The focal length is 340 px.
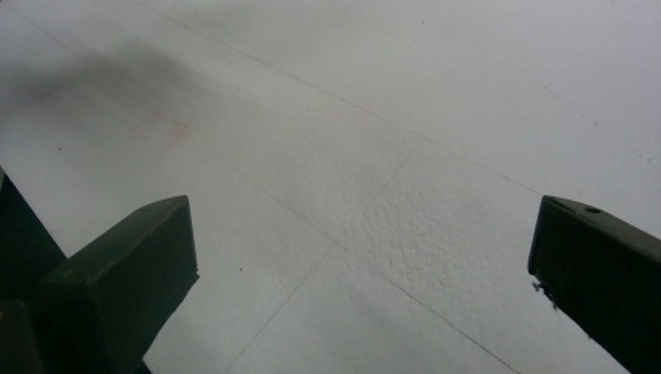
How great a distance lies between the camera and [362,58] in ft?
0.920

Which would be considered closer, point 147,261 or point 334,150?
point 147,261

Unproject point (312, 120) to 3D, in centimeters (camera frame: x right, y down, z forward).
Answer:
(-1.3, -4.8, 24.8)

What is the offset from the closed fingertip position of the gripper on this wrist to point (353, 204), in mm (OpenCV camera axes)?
(5, 5, 93)

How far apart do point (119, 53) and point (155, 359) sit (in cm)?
29.6

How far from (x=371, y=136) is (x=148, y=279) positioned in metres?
0.184

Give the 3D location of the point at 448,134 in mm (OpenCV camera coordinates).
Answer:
(79, -35, 226)

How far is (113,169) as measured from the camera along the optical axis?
247mm

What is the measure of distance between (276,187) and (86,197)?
0.137 m

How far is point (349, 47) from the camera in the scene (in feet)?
0.952

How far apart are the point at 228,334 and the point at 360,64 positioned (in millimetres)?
218

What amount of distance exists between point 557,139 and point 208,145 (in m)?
0.236

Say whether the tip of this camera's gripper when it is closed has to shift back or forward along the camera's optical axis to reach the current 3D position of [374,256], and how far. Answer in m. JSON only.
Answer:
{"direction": "forward", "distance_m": 0.074}

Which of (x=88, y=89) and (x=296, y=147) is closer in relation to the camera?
(x=296, y=147)

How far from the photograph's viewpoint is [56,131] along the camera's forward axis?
0.277 meters

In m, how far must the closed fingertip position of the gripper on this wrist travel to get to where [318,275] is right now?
0.084

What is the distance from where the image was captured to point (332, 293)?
178 mm

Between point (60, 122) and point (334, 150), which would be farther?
point (60, 122)

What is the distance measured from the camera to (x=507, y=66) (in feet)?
0.835

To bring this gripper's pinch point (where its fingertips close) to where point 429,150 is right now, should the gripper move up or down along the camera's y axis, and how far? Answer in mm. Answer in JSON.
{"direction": "up", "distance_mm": 30}

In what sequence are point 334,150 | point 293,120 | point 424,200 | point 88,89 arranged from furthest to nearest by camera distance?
point 88,89 > point 293,120 > point 334,150 > point 424,200

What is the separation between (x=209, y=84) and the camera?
28.7 centimetres

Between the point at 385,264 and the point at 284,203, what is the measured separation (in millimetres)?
73

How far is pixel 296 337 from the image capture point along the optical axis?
168mm

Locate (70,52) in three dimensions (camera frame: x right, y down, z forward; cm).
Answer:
(-26.3, -13.7, 34.2)

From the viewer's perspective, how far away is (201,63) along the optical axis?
305 millimetres

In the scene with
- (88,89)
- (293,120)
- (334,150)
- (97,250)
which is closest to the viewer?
(97,250)
